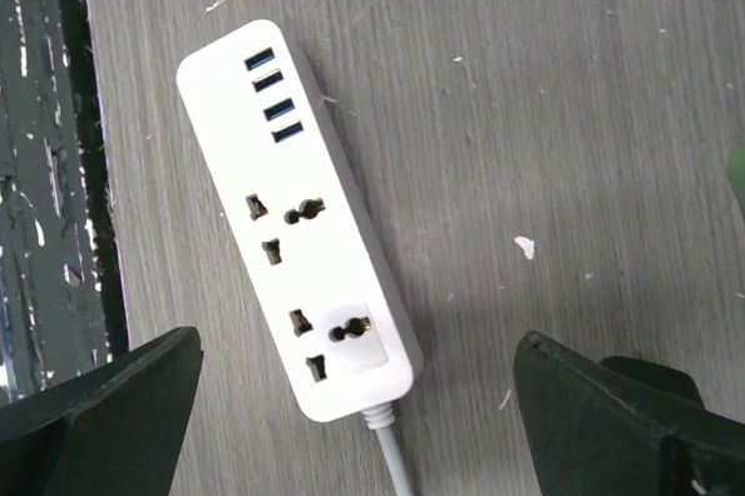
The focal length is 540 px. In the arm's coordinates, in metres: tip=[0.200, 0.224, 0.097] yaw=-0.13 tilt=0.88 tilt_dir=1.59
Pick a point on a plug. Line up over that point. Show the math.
Plug: at (327, 293)
Spot straight below the gripper: (382, 321)
Error right in the picture ~ -0.022 m
Error up in the picture ~ 0.010 m
Picture right, in the arm's axes = (cos(yaw), sin(yaw)) = (cos(-0.13), sin(-0.13)) = (0.992, -0.130)
Picture up, in the arm's axes = (-sin(yaw), cos(yaw)) = (0.130, 0.992)
Move = error right * picture right + error up * picture up = -0.022 * (0.992, -0.130) + 0.010 * (0.130, 0.992) = (-0.021, 0.013) m
Goal = tip + move = (0.200, 0.224) + (-0.021, 0.013) = (0.179, 0.237) m
Distance to move = sqrt((-0.021)**2 + 0.013**2) = 0.025 m
Already lined up (within 0.02 m)? 0.025 >= 0.02, so no
